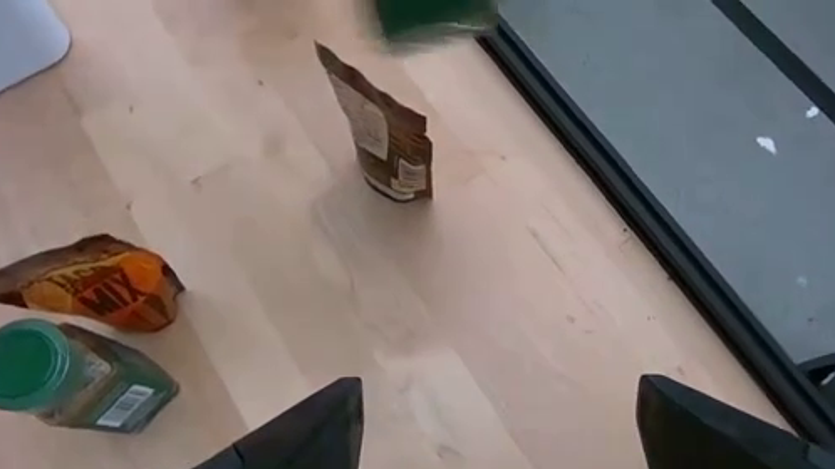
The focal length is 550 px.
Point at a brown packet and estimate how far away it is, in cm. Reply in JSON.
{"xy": [394, 148], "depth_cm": 34.1}
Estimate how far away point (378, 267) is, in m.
0.386
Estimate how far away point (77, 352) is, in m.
0.265
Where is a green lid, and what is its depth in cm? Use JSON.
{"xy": [25, 359], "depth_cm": 25.7}
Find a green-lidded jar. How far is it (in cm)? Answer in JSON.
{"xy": [59, 374], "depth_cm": 25.6}
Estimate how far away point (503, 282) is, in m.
0.384
